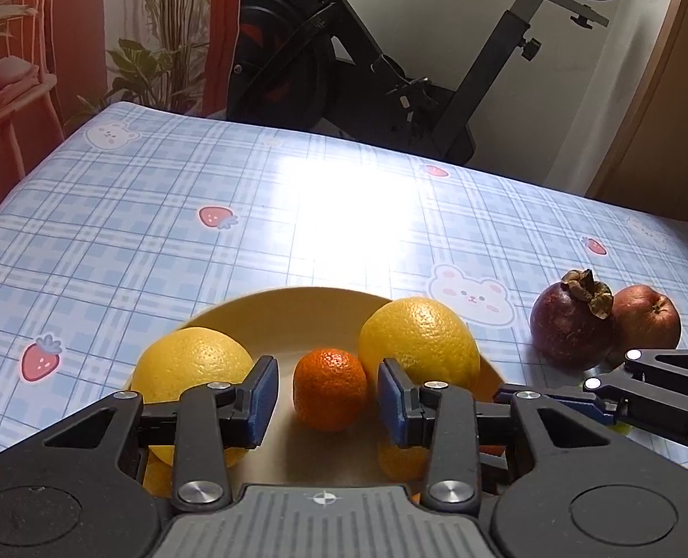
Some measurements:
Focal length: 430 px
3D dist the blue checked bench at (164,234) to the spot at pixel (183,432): 22.9 cm
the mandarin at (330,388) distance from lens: 16.2 cm
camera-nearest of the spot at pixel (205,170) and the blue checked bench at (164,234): The blue checked bench at (164,234)
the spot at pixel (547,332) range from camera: 24.0 cm
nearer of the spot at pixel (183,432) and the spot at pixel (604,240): The spot at pixel (183,432)
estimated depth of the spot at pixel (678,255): 41.5 cm
